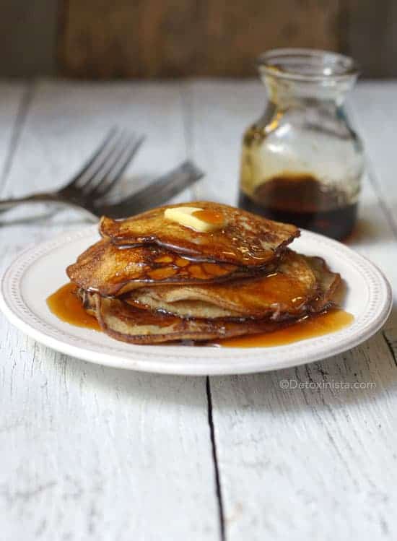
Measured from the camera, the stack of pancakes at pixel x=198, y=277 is 596 millimeters away.
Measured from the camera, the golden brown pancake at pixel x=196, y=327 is 596 millimeters away.
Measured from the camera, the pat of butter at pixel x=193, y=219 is 623 millimeters away.
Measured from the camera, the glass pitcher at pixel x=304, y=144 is 830 millimeters away.
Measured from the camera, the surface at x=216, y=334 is 595 millimeters away.
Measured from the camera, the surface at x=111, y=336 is 599 millimeters away.
